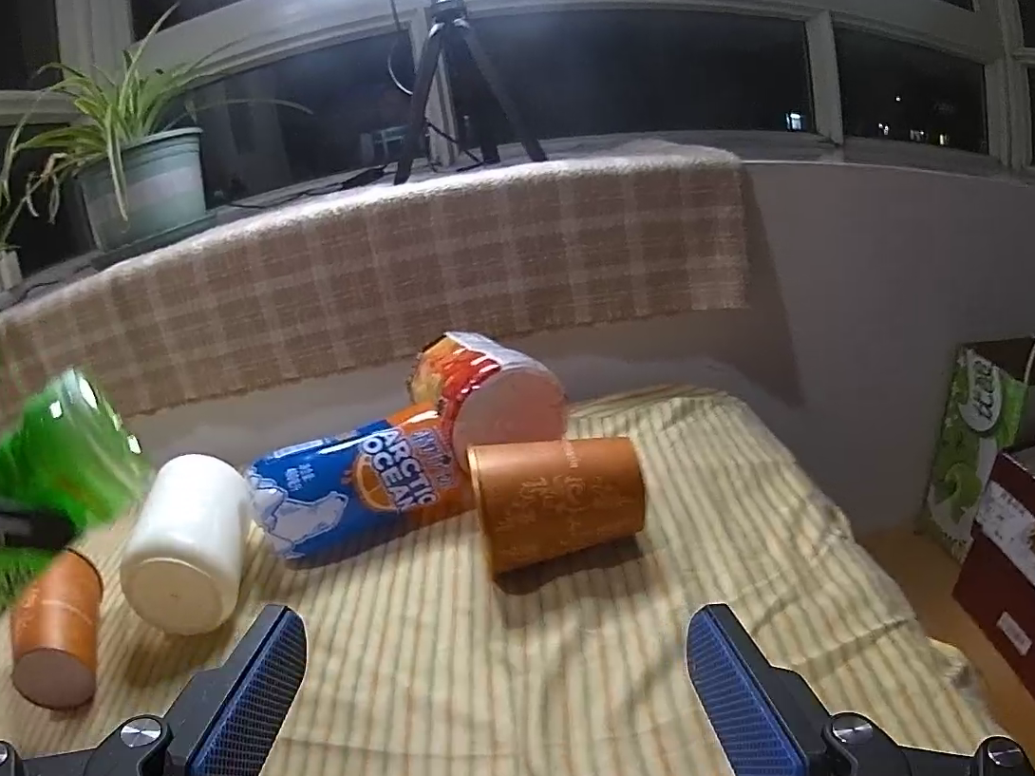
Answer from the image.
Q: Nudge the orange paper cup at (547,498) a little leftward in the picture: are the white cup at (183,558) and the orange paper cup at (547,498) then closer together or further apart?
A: closer together
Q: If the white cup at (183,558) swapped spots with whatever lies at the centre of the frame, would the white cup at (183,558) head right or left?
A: right
